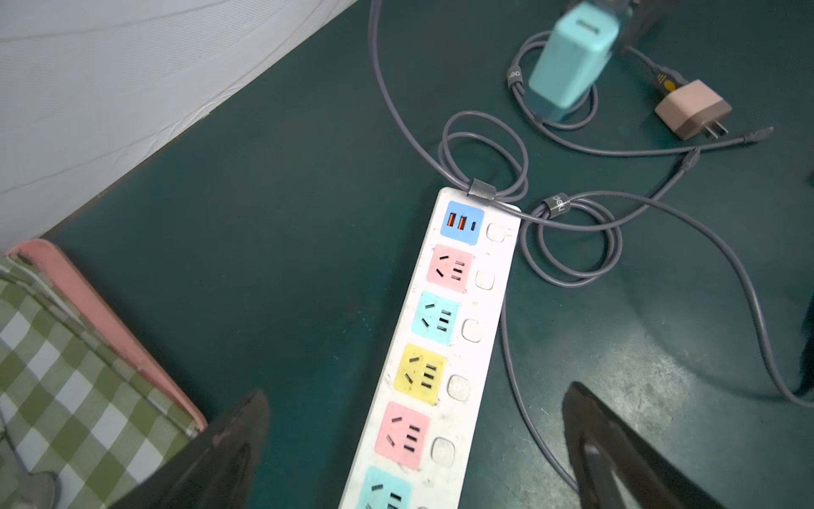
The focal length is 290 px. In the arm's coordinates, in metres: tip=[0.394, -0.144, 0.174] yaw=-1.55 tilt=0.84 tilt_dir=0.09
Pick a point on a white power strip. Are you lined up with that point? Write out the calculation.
White power strip: pixel (408, 471)
Spot straight below the gripper: (415, 381)
Gap right in the image ≈ -0.005 m
Gap up in the image ≈ -0.054 m
Image right, in the arm's axes = (cos(yaw), sin(yaw)) = (cos(-1.55), sin(-1.55)) = (0.021, -1.000)
Image up, in the arm's axes = (-sin(yaw), cos(yaw)) = (1.000, 0.021)
Move = gap right * image right + gap up * image up = -0.005 * (0.021, -1.000) + (-0.054) * (1.000, 0.021) = (-0.054, 0.004) m
Goal = tip + move = (0.394, -0.144) + (-0.054, 0.004) = (0.340, -0.140) m
Distance to move = sqrt((-0.054)^2 + 0.004^2) = 0.054 m
Lined up (within 0.02 m)? 0.054 >= 0.02, so no
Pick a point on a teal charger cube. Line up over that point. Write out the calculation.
Teal charger cube: pixel (575, 57)
Spot straight below the gripper: (415, 381)
Gap right in the image ≈ 0.088 m
Gap up in the image ≈ 0.148 m
Image right, in the arm's axes = (cos(yaw), sin(yaw)) = (cos(-1.55), sin(-1.55)) = (0.021, -1.000)
Image up, in the arm's axes = (-sin(yaw), cos(yaw)) = (1.000, 0.021)
Move = gap right * image right + gap up * image up = 0.088 * (0.021, -1.000) + 0.148 * (1.000, 0.021) = (0.150, -0.085) m
Goal = tip + move = (0.394, -0.144) + (0.150, -0.085) = (0.544, -0.229) m
Distance to move = sqrt(0.150^2 + (-0.085)^2) = 0.172 m
Lined up before the move (within 0.02 m)? 0.172 >= 0.02, so no
